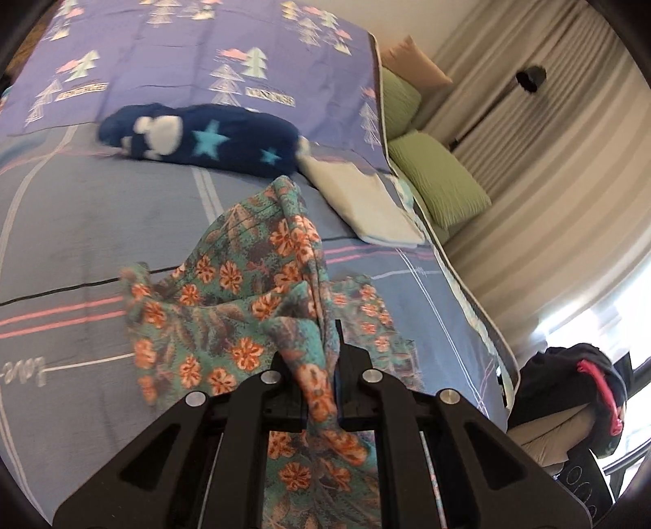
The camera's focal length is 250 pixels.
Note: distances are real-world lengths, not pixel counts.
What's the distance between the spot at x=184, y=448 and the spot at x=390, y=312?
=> 305 millimeters.
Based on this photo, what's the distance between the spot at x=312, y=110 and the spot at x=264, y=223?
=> 775 millimeters.
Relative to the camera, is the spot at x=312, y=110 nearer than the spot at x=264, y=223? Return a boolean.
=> False
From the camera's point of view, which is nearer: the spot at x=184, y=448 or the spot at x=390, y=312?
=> The spot at x=184, y=448.
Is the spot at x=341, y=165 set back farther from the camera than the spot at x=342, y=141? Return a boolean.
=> False
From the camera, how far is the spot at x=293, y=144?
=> 346 millimeters.
